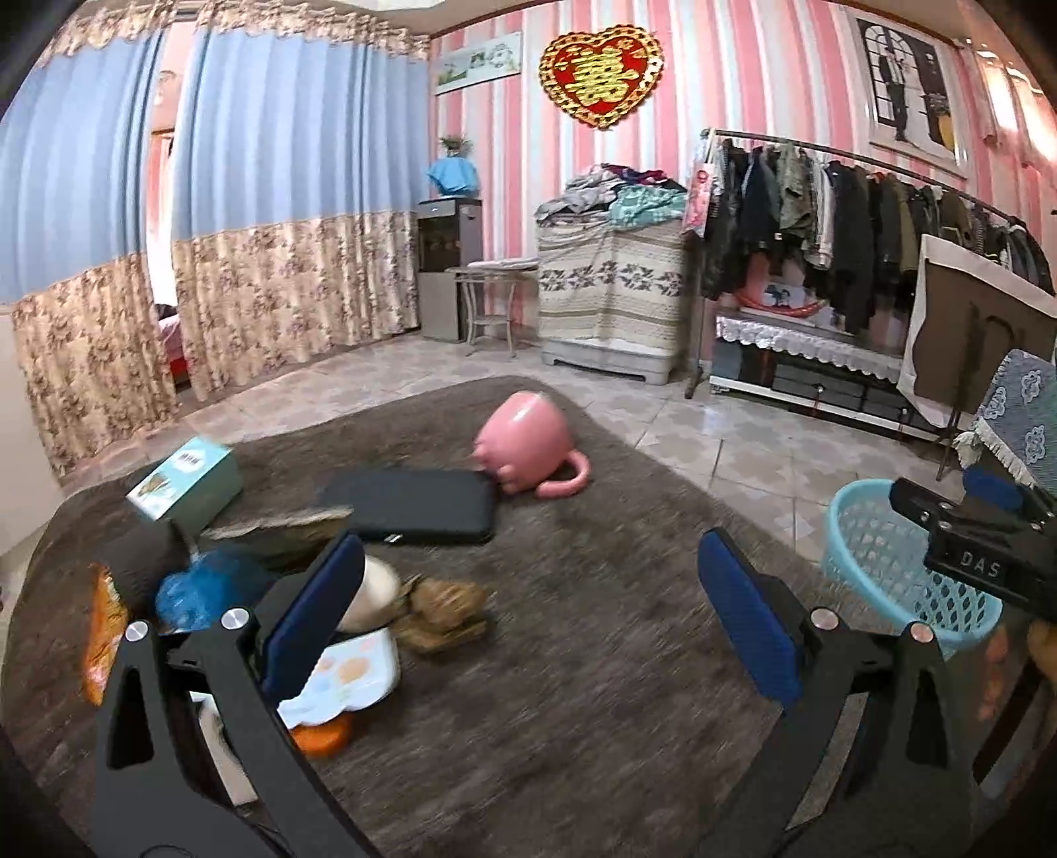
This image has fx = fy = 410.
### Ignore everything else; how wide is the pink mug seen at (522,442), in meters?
0.099 meters

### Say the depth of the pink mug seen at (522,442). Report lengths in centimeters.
34.3 centimeters

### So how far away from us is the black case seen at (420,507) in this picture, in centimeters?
31.9 centimeters

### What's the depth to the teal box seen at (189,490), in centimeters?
26.3 centimeters

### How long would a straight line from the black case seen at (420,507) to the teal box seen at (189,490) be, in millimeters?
218 millimeters

